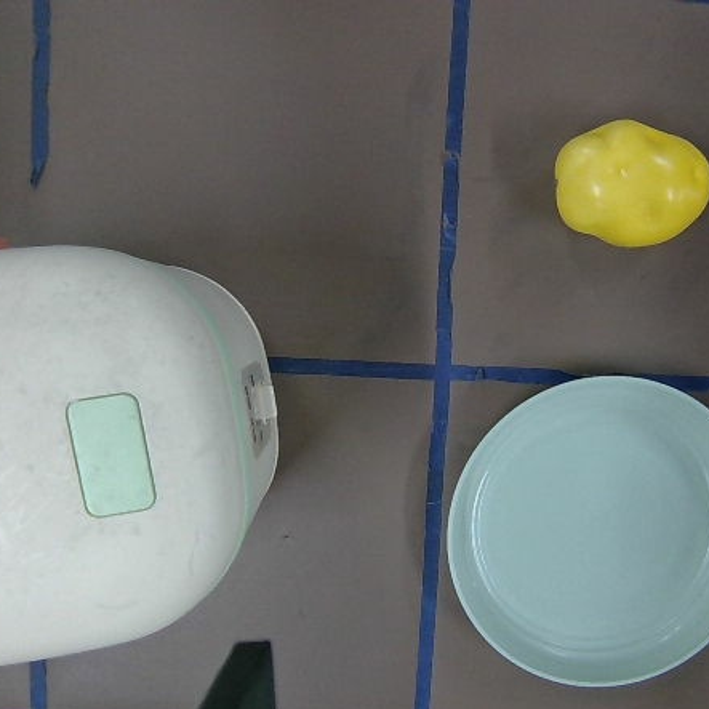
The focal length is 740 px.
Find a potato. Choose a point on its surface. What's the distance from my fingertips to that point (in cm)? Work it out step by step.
Where the fingertips would meet: pixel (494, 652), depth ≈ 16.0 cm
Potato: pixel (632, 186), depth ≈ 41.8 cm
Ahead = object depth − fingertip depth = 41.8 − 16.0 = 25.8 cm
Right of the fingertips ≈ 9.6 cm
Down from the fingertips ≈ -16.9 cm
Total distance = √(ahead² + right² + down²) = √(25.8² + 9.6² + (-16.9)²) = 32.3 cm
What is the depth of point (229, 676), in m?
0.131
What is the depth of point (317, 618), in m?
0.484
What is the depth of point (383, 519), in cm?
48.0
